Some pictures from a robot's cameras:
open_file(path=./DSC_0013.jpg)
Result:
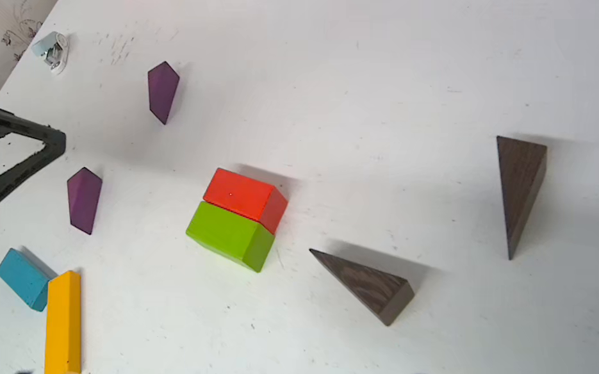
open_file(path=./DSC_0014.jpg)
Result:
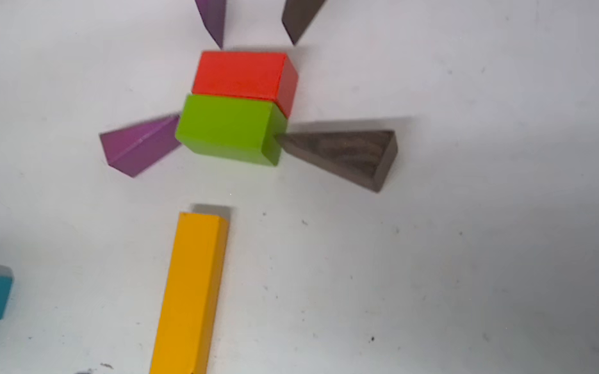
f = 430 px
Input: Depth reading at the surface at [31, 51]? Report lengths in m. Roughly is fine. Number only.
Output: 0.36
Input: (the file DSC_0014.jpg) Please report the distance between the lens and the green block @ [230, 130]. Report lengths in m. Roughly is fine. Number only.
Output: 0.25
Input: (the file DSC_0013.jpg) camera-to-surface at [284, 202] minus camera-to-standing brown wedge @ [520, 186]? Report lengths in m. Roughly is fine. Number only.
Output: 0.07
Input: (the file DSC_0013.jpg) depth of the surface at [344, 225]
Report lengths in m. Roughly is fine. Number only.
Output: 0.33
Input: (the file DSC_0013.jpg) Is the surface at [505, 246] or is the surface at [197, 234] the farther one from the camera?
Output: surface at [197, 234]
